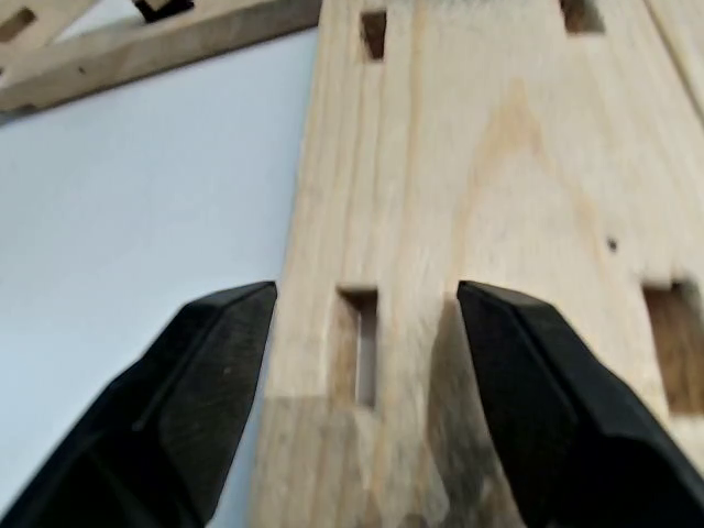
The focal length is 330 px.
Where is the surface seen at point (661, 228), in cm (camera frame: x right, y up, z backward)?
(9.3, 1.6, -10.1)

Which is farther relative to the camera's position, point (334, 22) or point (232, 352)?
point (334, 22)

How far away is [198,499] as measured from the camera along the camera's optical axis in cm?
6.2

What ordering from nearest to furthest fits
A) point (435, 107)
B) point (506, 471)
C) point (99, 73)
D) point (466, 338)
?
point (506, 471), point (466, 338), point (435, 107), point (99, 73)

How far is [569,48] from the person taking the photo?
5.09 inches

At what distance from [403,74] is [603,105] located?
0.245 feet

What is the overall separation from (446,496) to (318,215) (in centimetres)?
9.2

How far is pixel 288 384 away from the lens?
9.8 cm

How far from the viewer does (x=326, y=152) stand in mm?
129

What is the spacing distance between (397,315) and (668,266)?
80mm

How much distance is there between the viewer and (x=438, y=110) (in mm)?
128

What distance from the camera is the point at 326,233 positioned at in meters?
0.115

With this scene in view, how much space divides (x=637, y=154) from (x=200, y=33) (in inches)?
9.19

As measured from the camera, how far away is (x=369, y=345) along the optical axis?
0.360 feet

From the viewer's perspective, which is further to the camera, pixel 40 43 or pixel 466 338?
pixel 40 43

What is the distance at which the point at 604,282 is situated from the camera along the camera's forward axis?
97mm

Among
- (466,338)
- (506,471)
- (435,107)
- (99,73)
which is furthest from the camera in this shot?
(99,73)

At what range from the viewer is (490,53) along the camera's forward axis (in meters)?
0.133

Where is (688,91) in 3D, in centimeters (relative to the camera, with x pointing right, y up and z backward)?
(12.1, 7.0, -11.9)

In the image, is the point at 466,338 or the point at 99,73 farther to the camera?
the point at 99,73

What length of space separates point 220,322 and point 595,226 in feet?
0.364

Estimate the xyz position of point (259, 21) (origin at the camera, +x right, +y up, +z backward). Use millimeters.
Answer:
(-58, 154, -198)

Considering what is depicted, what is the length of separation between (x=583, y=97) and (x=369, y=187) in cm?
8.5
